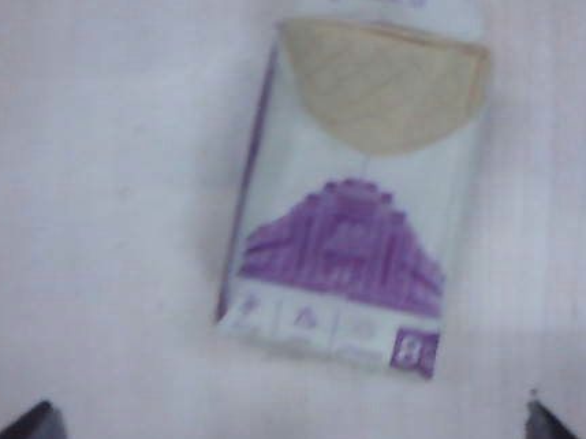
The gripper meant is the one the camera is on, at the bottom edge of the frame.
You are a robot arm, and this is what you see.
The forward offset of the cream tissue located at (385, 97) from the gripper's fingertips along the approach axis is 6.6 centimeters.
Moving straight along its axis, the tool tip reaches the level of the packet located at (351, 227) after 5.1 centimeters.
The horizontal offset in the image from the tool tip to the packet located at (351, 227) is 0.9 centimeters to the right.
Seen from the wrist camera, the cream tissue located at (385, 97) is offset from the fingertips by 1.7 centimeters to the right.
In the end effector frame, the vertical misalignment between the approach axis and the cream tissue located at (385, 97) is 2.7 centimeters up.
